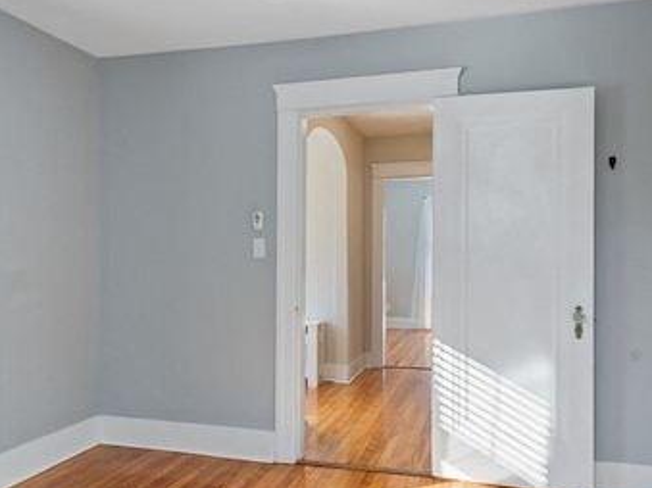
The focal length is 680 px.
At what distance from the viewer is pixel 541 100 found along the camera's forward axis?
368 cm

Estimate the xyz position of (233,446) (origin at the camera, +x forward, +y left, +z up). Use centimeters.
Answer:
(411, 57, -126)

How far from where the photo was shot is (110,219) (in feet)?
14.5

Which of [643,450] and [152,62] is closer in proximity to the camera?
[643,450]

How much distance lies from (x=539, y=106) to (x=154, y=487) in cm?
282

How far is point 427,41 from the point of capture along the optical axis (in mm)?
3956

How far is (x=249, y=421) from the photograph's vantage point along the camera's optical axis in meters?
4.11

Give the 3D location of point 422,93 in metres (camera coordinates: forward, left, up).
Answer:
(3.92, -0.51, 0.82)

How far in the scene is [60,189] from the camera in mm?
3999

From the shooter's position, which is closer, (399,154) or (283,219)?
(283,219)

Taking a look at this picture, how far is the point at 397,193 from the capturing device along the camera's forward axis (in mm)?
11355

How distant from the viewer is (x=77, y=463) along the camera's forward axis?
3858 millimetres

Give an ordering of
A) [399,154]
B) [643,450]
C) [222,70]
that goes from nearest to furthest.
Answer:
[643,450] < [222,70] < [399,154]

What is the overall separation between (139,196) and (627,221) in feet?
9.28

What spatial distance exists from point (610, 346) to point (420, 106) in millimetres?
1651

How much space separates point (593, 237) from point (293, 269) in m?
1.62

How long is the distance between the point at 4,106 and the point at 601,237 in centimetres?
318

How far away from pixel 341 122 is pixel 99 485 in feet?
13.3

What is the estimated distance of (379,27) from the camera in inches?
157

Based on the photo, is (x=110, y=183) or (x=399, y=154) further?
(x=399, y=154)

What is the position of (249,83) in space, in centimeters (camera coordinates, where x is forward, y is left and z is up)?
(422, 48, 97)

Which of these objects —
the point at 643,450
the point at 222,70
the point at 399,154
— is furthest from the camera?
the point at 399,154

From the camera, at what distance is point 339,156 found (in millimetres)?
6654
